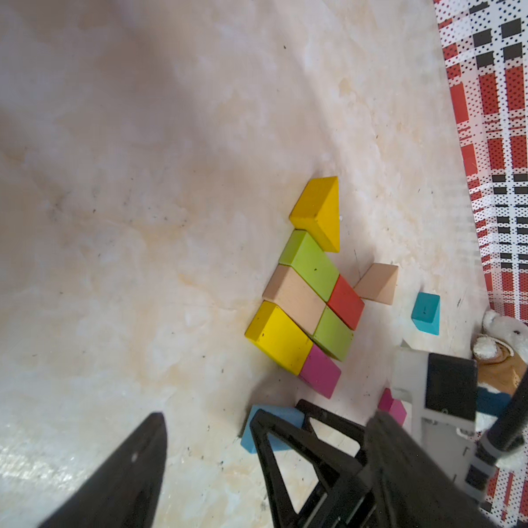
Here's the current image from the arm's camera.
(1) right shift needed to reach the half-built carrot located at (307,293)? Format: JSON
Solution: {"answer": true}
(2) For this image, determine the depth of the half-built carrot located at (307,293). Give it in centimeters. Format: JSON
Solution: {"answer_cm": 24.5}
